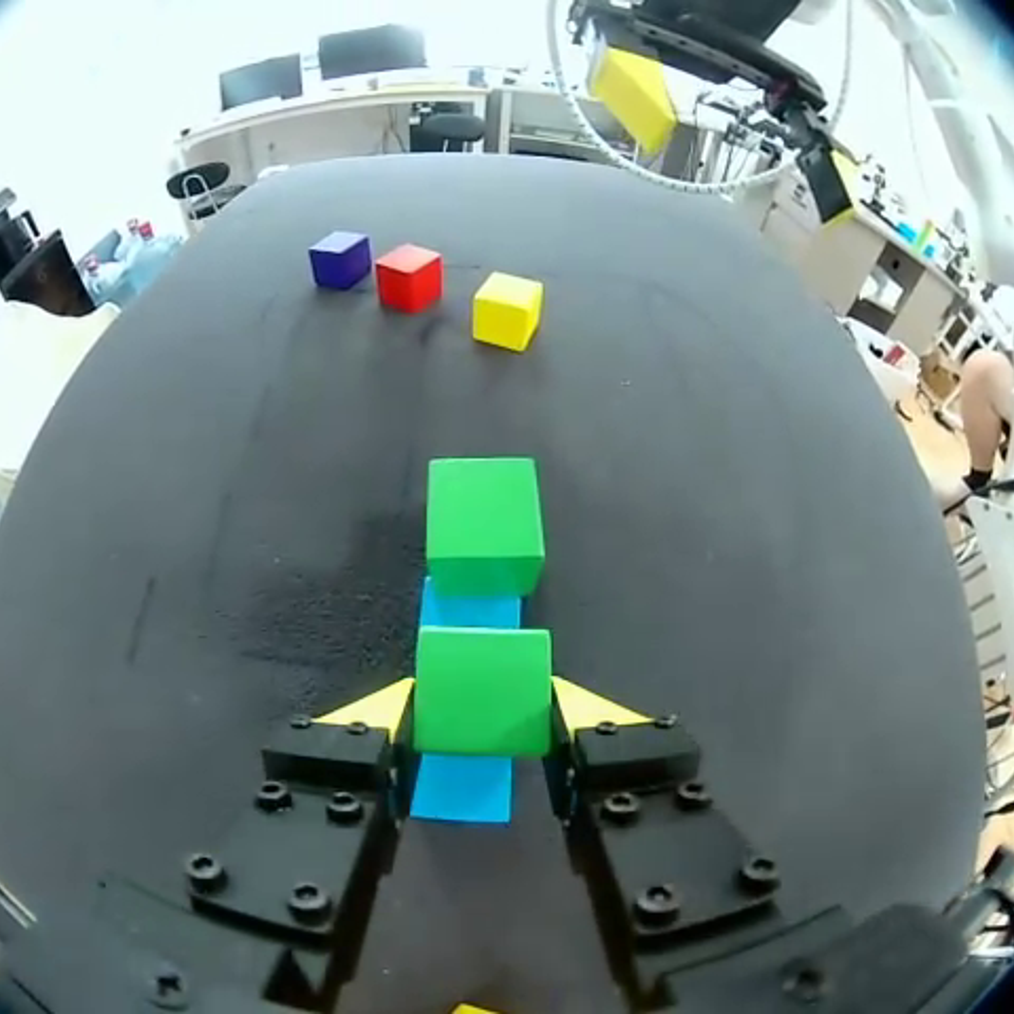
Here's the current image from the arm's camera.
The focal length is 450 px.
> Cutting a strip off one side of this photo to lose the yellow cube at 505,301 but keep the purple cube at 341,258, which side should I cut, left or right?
Right
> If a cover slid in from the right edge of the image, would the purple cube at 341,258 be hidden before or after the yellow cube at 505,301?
After
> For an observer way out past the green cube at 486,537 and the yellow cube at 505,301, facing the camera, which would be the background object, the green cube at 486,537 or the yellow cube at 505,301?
The green cube
